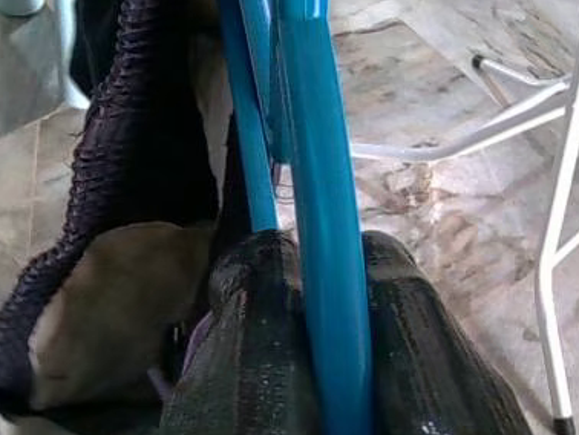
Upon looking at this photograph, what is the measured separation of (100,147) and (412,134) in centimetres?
108.1

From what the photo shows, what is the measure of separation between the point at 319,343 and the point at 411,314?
11 millimetres

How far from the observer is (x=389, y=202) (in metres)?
1.068

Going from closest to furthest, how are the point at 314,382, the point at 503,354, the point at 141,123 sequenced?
the point at 314,382, the point at 141,123, the point at 503,354

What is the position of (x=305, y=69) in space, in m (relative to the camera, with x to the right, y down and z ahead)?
(0.002, -0.017, 0.071)

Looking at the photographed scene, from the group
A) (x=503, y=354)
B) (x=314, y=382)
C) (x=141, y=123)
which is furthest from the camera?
(x=503, y=354)

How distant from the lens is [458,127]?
4.018 feet

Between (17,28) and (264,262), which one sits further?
(17,28)

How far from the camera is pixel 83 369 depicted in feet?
0.560

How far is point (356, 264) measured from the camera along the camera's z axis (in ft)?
0.213

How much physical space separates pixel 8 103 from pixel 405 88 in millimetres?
728

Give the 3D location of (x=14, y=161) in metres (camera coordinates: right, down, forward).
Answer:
(-0.417, -0.084, 0.957)

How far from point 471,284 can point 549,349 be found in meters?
0.175

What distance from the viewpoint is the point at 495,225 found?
1092mm

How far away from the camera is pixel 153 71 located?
5.54 inches

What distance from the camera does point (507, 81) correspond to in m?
1.349

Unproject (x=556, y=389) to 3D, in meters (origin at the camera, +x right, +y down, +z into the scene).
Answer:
(0.379, 0.244, 0.858)

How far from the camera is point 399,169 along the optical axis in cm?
112.0

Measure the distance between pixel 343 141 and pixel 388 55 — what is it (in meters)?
1.296

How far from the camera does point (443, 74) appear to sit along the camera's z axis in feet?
4.303

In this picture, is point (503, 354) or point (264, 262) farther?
point (503, 354)

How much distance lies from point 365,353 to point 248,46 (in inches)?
3.02

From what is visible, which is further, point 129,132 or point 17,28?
point 17,28
